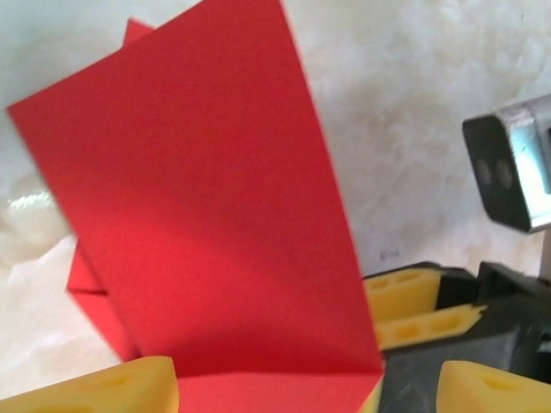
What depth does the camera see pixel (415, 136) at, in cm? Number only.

24.7

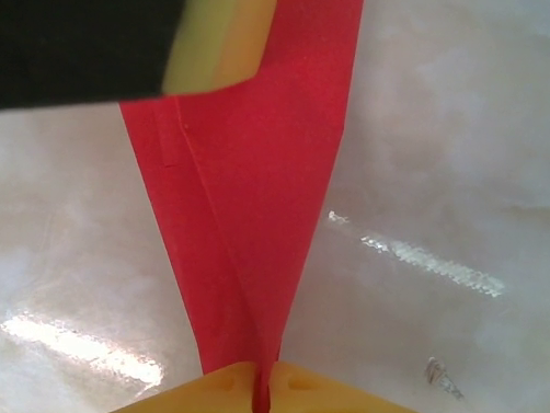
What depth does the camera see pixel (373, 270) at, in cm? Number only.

10.4

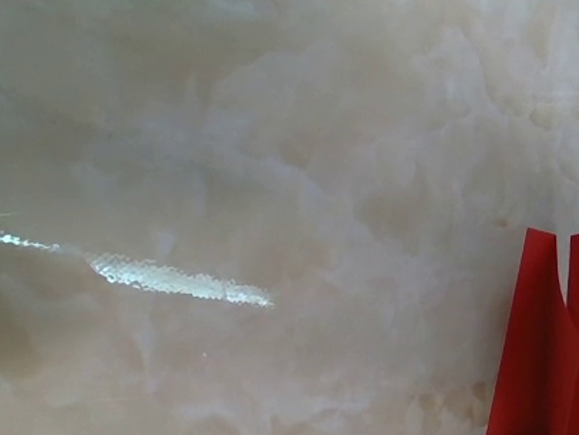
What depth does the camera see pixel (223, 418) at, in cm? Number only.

14.2

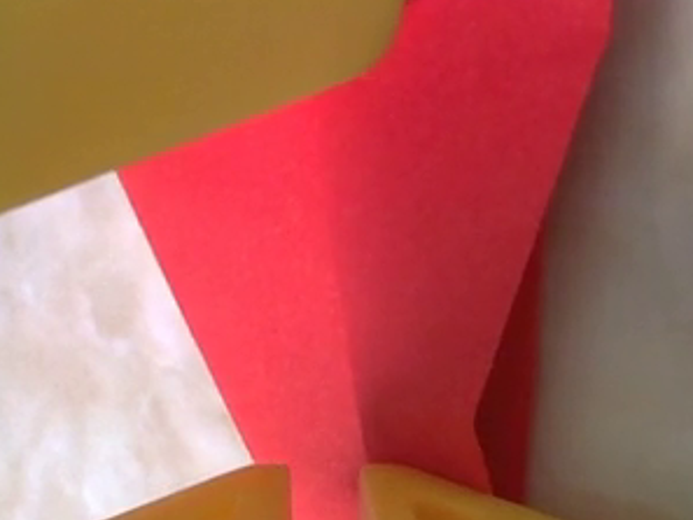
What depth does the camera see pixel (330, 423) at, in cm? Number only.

10.1

